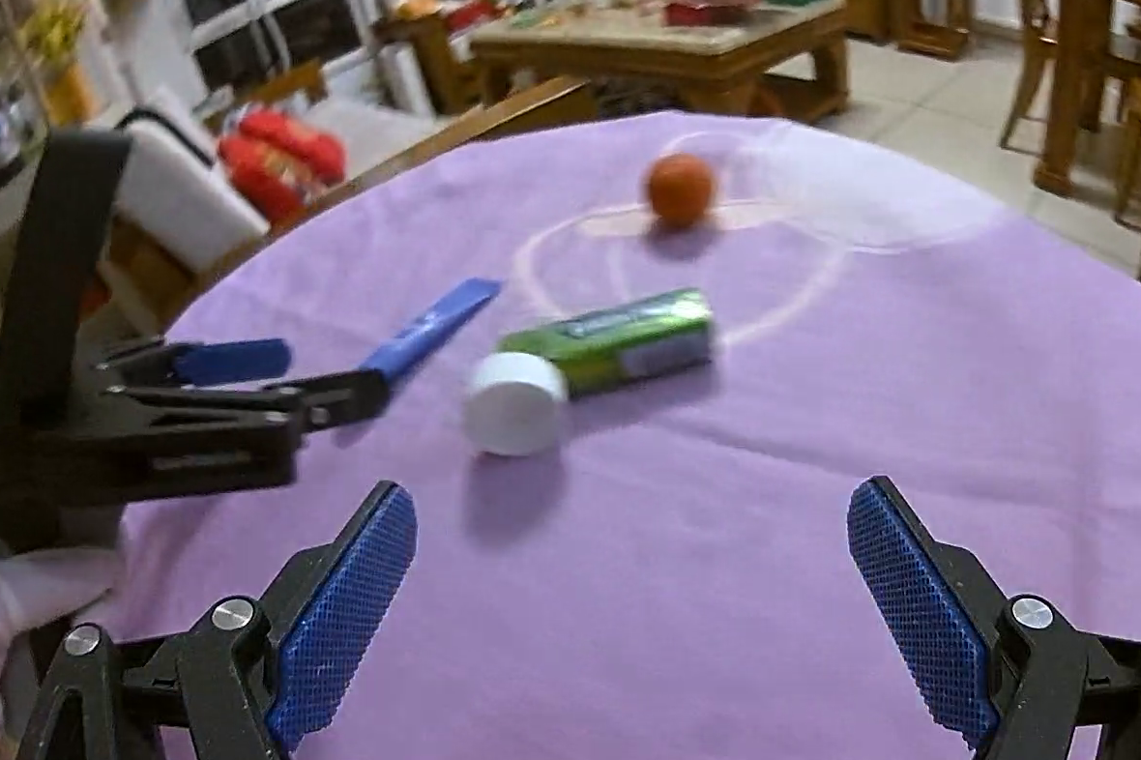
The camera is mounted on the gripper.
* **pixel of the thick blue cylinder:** Not visible.
* **pixel of the white cylinder:** [515, 403]
